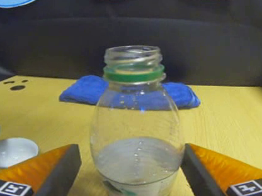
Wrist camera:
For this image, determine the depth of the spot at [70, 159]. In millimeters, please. 131 millimeters
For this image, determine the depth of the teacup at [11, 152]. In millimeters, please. 249 millimeters
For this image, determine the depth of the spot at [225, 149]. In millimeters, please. 313 millimeters
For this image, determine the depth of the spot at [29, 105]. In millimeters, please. 489 millimeters
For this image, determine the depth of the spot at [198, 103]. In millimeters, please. 478 millimeters
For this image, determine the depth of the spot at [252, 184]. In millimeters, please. 76 millimeters
